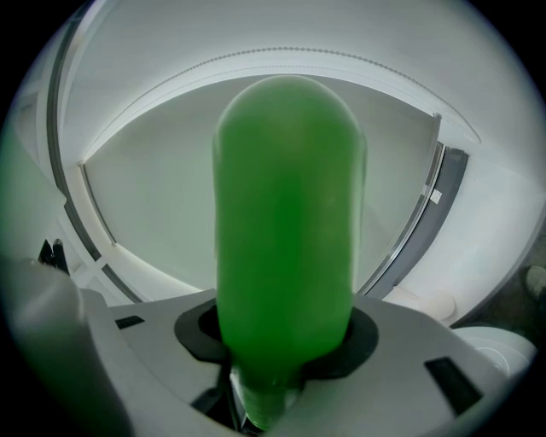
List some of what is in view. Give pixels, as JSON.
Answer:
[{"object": "green cleaner bottle", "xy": [286, 212]}]

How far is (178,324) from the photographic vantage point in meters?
0.041
